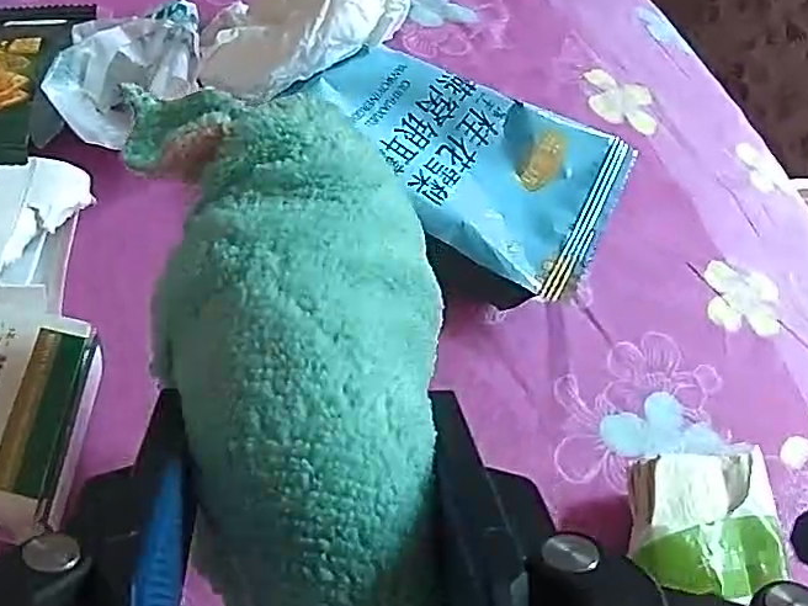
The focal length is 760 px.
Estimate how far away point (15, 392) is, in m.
0.16
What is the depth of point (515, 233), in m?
0.22
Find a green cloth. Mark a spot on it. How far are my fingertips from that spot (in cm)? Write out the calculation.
Where the fingertips would meet: at (297, 416), depth ~ 13.1 cm
Green cloth: at (302, 360), depth ~ 10.0 cm
Ahead = object depth - fingertip depth = 10.0 - 13.1 = -3.1 cm
Right of the fingertips ~ 0.1 cm
Down from the fingertips ~ -1.6 cm
Straight-line distance = sqrt(ahead**2 + right**2 + down**2) = sqrt((-3.1)**2 + 0.1**2 + (-1.6)**2) = 3.5 cm
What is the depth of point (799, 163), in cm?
79.5
